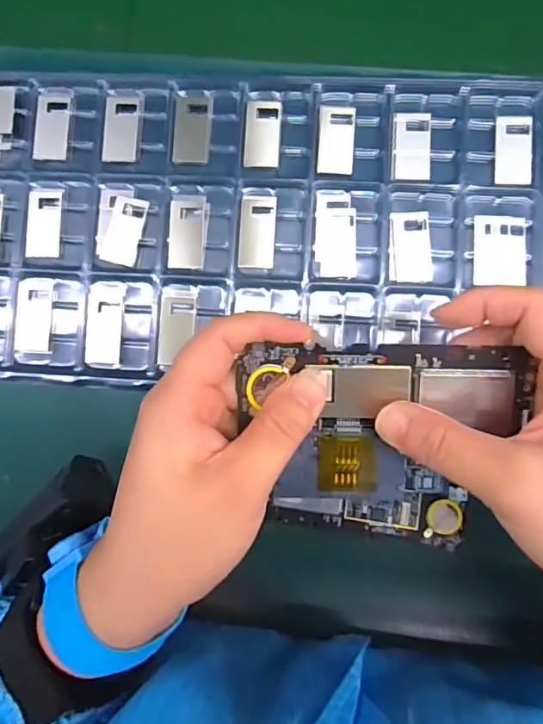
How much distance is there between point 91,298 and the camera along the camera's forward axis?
335 mm

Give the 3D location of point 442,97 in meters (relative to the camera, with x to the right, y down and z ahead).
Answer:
(0.108, -0.168, 0.315)

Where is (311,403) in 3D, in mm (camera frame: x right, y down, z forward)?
(16, 16, 211)

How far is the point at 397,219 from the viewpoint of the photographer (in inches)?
12.53

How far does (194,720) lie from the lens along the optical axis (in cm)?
22.2

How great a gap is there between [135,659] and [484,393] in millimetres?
180

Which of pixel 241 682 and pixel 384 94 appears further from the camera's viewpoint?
pixel 384 94

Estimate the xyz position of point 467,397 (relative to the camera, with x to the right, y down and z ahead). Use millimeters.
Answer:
(82, 14, 219)

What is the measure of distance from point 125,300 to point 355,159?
172 mm

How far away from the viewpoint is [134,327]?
0.339 meters

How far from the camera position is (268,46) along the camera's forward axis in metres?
0.654

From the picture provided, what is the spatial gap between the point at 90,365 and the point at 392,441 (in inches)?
8.29

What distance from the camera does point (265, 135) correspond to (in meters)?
0.327

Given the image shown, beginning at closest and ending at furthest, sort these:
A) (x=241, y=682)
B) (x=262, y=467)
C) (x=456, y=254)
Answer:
1. (x=262, y=467)
2. (x=241, y=682)
3. (x=456, y=254)

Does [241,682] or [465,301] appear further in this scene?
[241,682]

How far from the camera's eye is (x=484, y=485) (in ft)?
0.615

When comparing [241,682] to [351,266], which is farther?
[351,266]

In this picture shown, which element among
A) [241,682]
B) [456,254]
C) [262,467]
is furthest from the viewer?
[456,254]

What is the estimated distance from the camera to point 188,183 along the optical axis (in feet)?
1.084

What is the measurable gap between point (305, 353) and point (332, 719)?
144mm

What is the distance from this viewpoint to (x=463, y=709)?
9.37 inches

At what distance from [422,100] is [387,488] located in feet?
0.793

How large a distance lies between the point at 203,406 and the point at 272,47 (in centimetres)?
62.6
